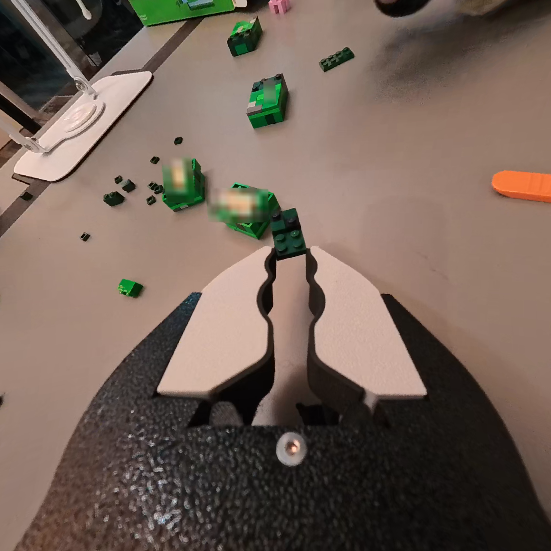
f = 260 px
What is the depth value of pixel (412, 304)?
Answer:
137 mm from the camera.
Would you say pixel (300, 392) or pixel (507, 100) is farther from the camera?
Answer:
Pixel (507, 100) is further.
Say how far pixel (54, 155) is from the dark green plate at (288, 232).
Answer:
Roughly 434 mm in a straight line.
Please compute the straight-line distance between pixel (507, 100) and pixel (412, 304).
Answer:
Around 165 mm, point to point.
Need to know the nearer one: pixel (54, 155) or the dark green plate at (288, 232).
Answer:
the dark green plate at (288, 232)
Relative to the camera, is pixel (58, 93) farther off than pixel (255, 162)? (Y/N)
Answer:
Y.
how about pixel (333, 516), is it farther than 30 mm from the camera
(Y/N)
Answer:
Y.
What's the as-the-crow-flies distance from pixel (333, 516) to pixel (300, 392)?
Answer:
Looks like 101 mm.
